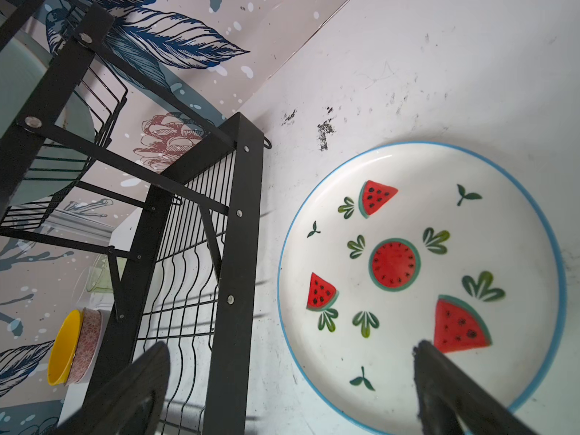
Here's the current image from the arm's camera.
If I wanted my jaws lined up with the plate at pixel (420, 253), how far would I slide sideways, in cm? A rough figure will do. 10 cm right
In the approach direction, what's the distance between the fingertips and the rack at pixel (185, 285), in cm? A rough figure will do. 24 cm
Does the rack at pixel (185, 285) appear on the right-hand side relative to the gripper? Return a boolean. false
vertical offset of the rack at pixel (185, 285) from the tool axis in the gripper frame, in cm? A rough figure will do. 18 cm down
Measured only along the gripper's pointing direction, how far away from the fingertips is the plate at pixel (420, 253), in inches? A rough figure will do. 4 in
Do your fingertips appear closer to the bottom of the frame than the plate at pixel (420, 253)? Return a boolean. true
